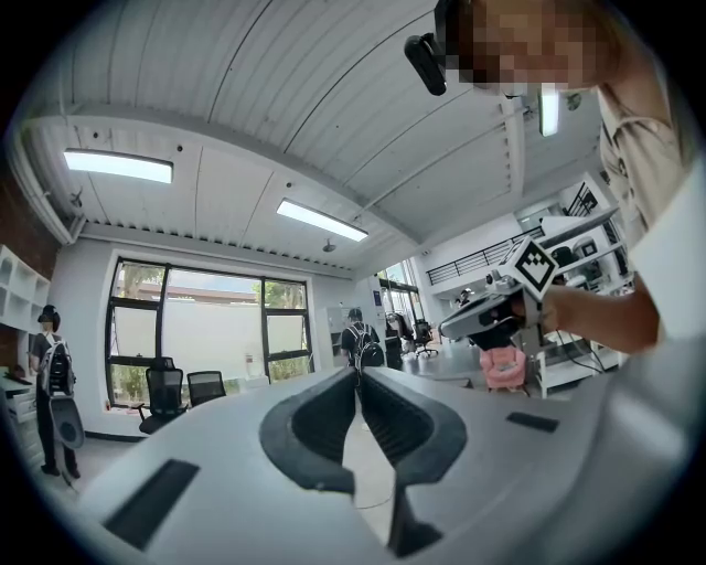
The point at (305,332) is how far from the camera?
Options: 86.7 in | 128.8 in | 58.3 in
128.8 in

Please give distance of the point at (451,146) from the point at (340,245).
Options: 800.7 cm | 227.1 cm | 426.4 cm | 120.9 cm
227.1 cm

